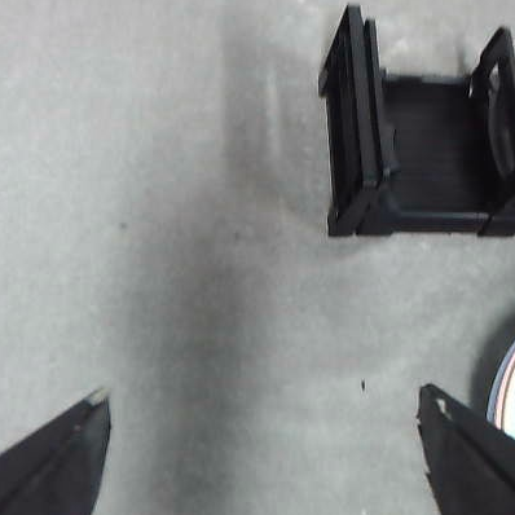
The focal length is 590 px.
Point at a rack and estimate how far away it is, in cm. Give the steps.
Location: (491, 153)
Edge pixels: (494, 234), (495, 32)
Apparent size = sqrt((495 - 494)^2 + (234 - 32)^2) = 202 px
True size ≈ 13.1 cm
Distance from the camera = focal length * true size / apparent size = 590 * 13.1 / 202 = 38.3 cm
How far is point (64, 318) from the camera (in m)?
0.357
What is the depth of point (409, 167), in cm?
41.1
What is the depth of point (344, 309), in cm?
38.1
